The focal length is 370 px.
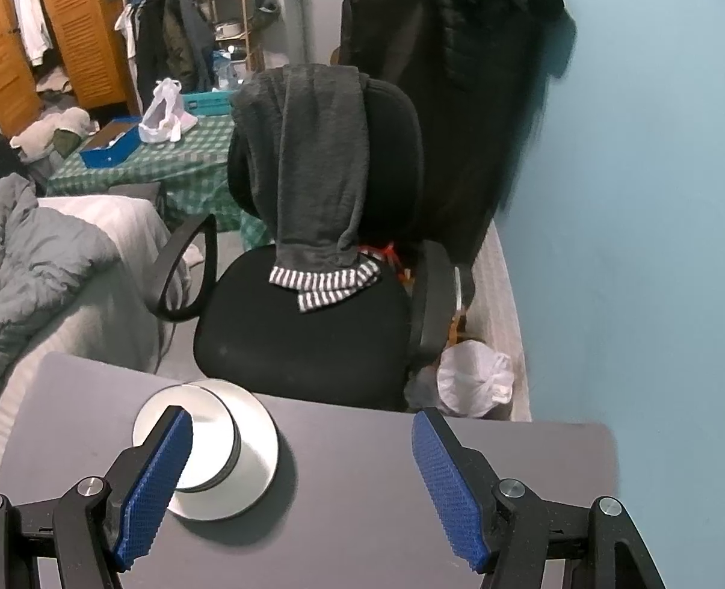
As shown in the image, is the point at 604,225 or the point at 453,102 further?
the point at 453,102

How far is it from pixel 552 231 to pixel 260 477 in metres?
0.756

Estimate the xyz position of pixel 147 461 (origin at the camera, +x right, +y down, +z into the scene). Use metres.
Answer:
(-0.053, 0.042, 0.075)

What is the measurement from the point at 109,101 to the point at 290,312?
1948 millimetres

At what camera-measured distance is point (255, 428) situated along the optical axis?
0.393 metres

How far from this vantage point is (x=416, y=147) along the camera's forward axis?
69.0cm

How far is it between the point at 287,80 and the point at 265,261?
43.7 centimetres

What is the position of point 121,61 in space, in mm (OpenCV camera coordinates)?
(-1269, -1362, 1455)

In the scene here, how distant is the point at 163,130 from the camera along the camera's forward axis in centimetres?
137.3

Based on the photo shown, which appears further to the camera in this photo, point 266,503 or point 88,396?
point 88,396

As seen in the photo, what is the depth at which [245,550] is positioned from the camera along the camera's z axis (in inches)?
13.46

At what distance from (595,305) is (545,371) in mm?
222

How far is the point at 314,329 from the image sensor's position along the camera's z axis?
78.9 centimetres

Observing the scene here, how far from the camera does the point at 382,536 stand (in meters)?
0.370

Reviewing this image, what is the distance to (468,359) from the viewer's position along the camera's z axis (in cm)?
89.3

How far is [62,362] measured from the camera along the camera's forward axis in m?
0.447

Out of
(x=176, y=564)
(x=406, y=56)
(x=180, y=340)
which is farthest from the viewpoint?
(x=180, y=340)

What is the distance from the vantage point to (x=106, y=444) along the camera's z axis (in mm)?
388

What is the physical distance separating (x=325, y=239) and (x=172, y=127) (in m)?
1.124

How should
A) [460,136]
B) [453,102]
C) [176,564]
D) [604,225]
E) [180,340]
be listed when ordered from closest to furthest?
[176,564]
[604,225]
[453,102]
[460,136]
[180,340]

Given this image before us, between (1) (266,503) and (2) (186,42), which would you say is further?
(2) (186,42)

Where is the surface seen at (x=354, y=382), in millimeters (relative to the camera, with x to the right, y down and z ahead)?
(-15, 174, 727)

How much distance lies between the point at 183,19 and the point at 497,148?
1.643 m
